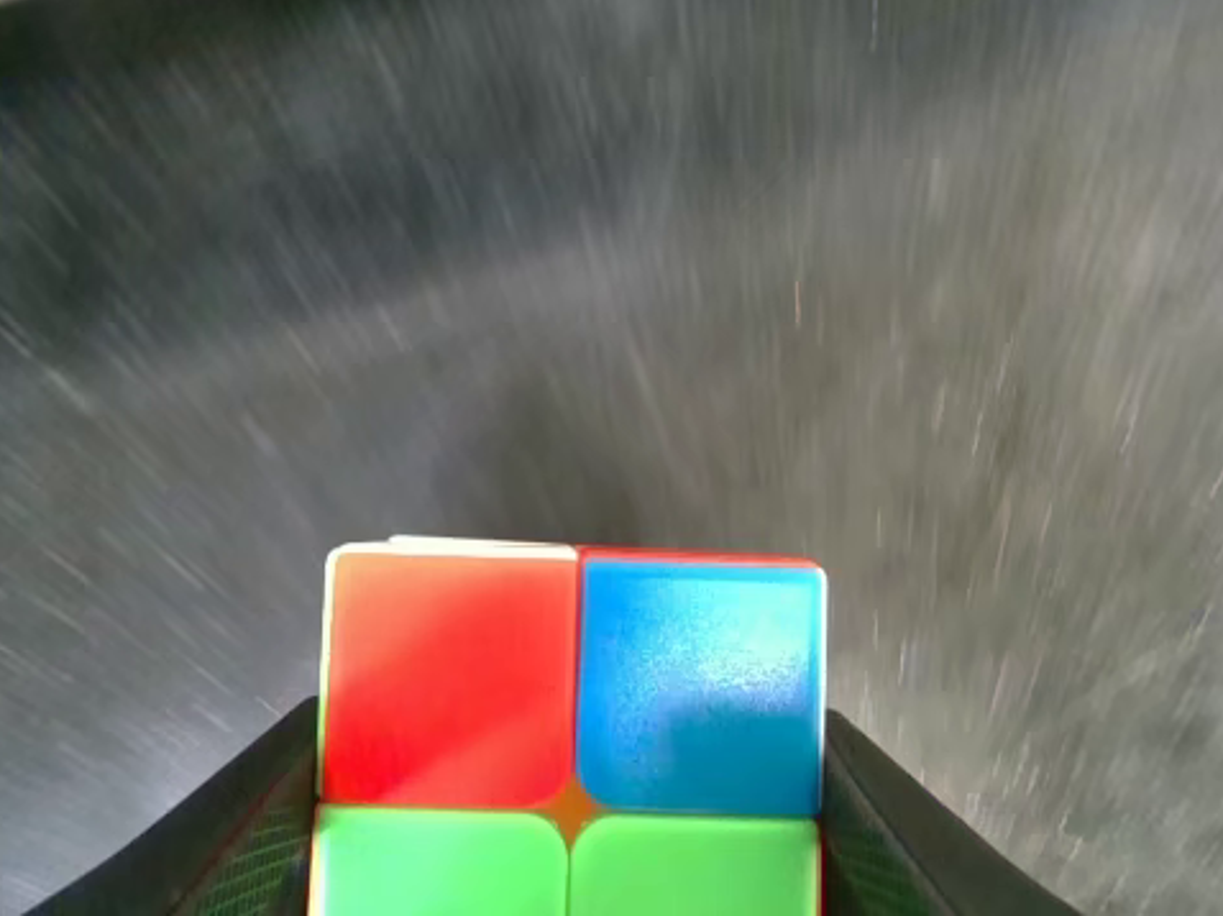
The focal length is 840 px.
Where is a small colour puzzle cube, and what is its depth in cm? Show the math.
Pixel: (571, 689)
Edge pixels: (321, 725), (822, 735)
Size in pixels = sqrt((822 - 321)**2 + (735 - 725)**2) = 501 px
Physical size ~ 5.0 cm
Distance = focal length * physical size / size in pixels = 840 * 5.0 / 501 = 8.4 cm
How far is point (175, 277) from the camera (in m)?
0.19
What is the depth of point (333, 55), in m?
0.20
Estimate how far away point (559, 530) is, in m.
0.18
